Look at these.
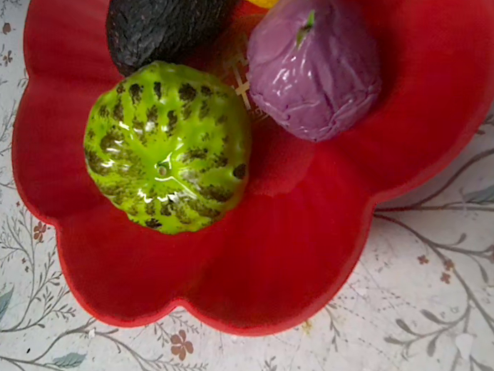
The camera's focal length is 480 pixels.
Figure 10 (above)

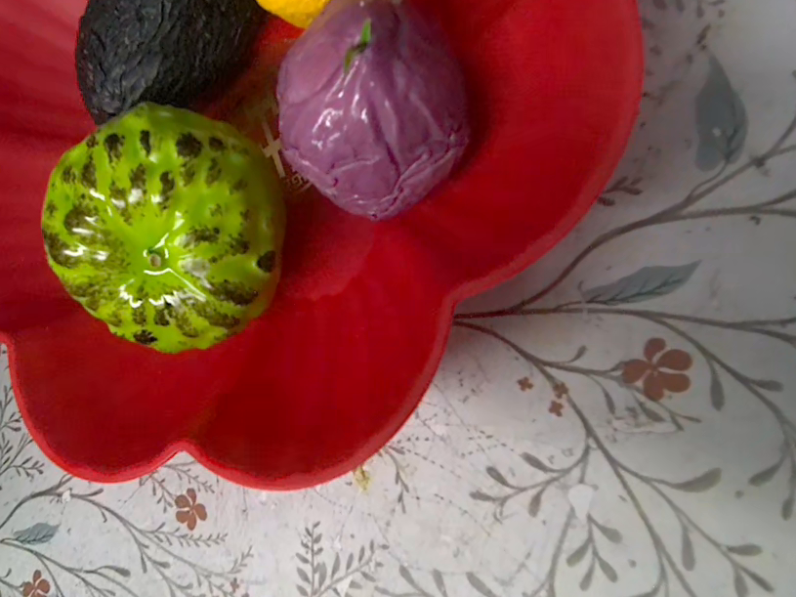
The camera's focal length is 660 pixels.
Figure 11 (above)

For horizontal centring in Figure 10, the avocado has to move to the right.
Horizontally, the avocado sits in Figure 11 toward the left.
